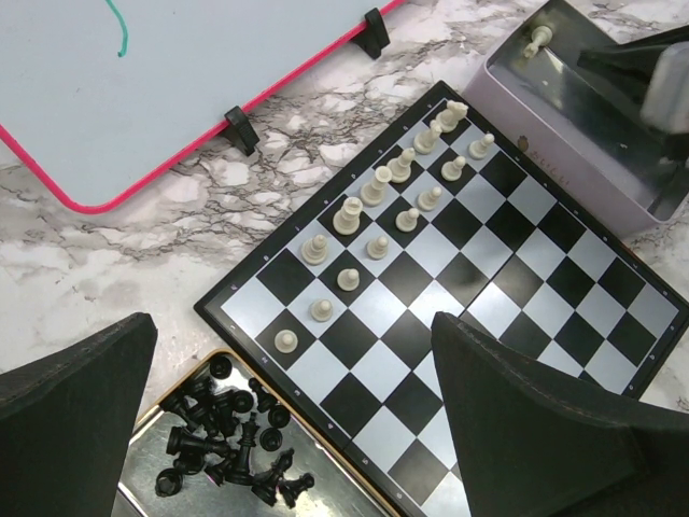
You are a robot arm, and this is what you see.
**Question:** please estimate depth for the surface at [437, 49]
**Answer:** Roughly 436 millimeters.

**Question:** Verify: the surface at [536, 388] has smaller depth from the camera than the surface at [180, 442]. True or false?
**Answer:** True.

**Question:** Give me the depth of the surface at [425, 296].
**Answer:** Roughly 353 millimeters.

**Question:** Would you say the surface at [446, 477] is behind the surface at [678, 347], depth-wise, from the camera's view? True or false?
**Answer:** False.

